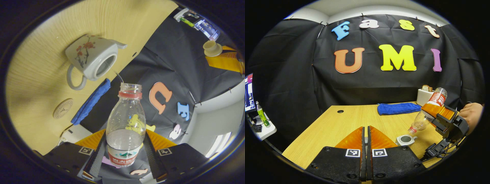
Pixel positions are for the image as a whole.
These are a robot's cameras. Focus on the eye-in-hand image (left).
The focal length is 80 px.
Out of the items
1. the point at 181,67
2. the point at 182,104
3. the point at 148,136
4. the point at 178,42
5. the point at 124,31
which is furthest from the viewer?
the point at 182,104

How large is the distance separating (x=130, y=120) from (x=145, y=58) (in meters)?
0.958

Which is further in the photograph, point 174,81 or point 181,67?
point 174,81

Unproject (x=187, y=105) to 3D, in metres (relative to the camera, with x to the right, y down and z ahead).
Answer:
(1.008, 0.231, 0.964)

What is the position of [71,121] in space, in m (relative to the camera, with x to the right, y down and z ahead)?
(-0.330, 0.209, 0.423)

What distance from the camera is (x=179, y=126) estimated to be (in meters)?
0.827

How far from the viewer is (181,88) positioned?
3.150ft

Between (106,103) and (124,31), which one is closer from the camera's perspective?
(124,31)

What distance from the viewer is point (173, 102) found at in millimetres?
866

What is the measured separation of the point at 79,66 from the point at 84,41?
0.055m

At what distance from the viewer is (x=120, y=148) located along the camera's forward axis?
3.75 inches

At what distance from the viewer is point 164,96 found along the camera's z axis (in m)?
0.837

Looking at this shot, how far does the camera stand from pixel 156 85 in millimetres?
825

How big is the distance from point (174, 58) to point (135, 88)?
894 millimetres

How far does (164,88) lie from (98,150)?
950 millimetres

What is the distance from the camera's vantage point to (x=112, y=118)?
113 millimetres

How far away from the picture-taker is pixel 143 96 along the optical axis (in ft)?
2.497
